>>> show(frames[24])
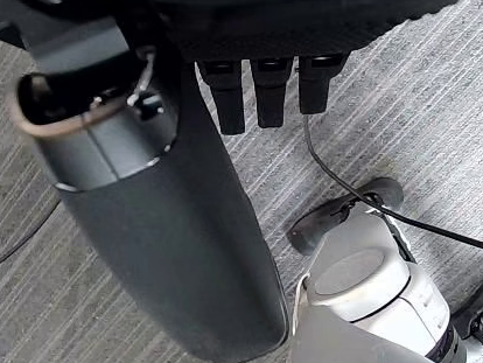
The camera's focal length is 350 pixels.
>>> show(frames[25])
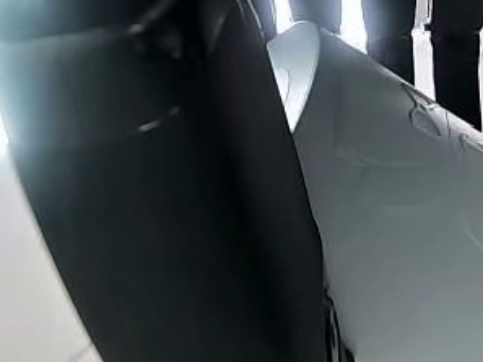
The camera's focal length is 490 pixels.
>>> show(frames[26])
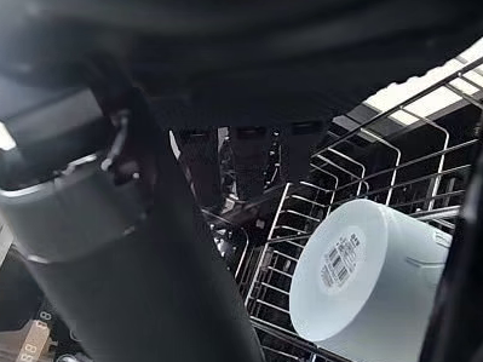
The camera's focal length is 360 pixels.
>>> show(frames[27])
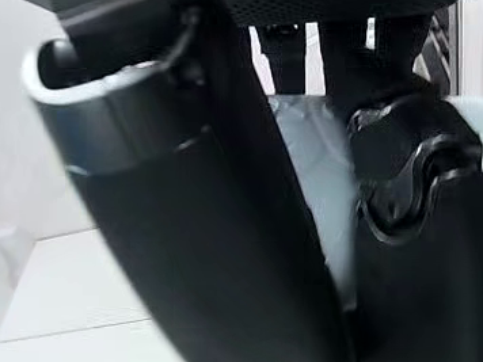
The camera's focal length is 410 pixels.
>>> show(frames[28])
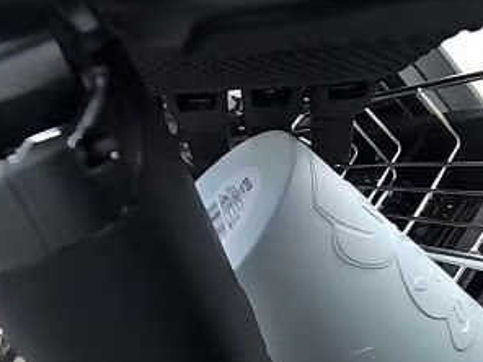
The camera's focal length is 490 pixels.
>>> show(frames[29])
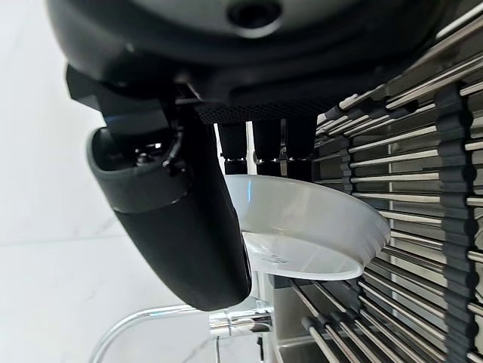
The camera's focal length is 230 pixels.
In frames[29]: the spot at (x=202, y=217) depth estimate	2.4 in
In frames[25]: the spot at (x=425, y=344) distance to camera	4.0 in
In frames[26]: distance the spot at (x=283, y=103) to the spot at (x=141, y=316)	1.8 in
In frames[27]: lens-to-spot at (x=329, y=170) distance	4.1 in
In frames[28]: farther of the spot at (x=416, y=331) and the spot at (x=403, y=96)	the spot at (x=403, y=96)
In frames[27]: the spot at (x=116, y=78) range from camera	2.5 in
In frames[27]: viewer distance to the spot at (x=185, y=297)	3.3 in
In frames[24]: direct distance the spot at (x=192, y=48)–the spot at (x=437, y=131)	23.3 in
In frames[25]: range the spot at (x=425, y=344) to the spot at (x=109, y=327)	2.5 in
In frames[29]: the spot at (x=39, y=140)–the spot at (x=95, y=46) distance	21.9 in
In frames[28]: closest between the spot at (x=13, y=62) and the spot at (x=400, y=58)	the spot at (x=13, y=62)
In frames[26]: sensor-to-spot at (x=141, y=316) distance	2.4 in
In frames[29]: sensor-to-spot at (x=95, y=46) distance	1.6 in
